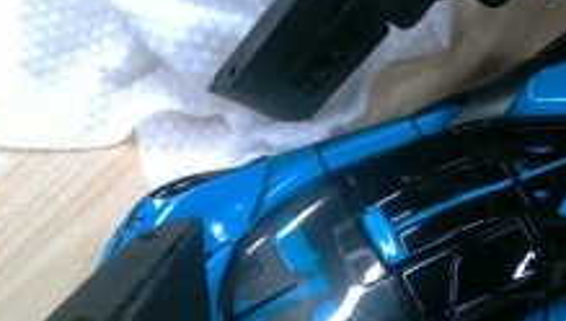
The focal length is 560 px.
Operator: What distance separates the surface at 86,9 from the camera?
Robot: The camera is 16.6 cm from the surface at 86,9.
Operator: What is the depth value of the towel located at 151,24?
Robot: Around 14.2 cm.
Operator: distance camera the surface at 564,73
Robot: It's roughly 12.7 cm from the lens.
